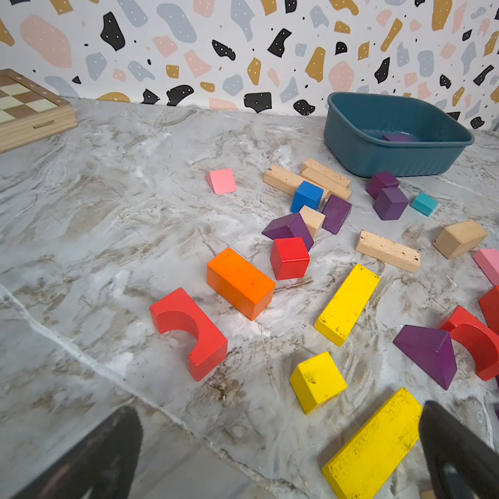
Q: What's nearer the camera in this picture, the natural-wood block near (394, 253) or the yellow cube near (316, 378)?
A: yellow cube
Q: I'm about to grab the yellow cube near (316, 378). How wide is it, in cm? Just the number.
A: 3.5
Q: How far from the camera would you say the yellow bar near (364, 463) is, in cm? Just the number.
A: 18.3
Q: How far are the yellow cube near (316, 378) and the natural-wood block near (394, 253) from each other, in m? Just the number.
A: 0.183
